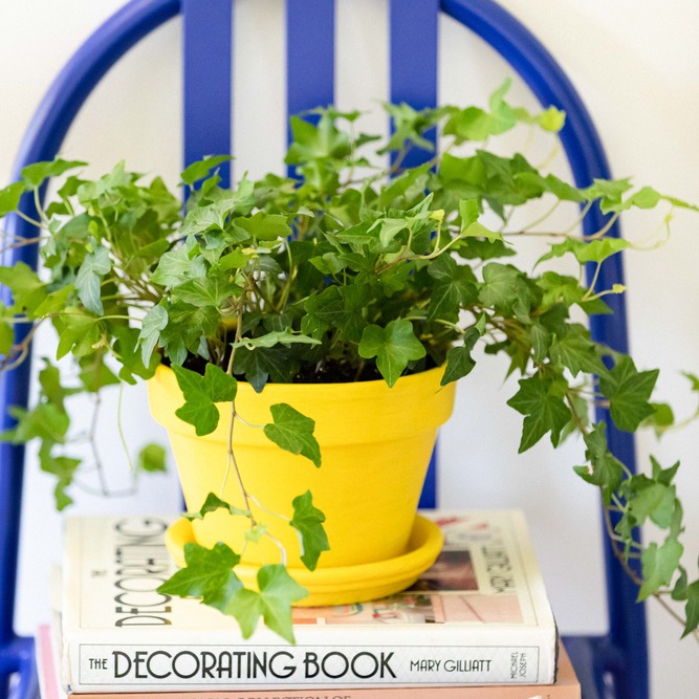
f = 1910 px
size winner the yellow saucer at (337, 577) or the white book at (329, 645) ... white book
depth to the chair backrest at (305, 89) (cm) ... 127
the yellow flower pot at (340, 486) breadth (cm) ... 14
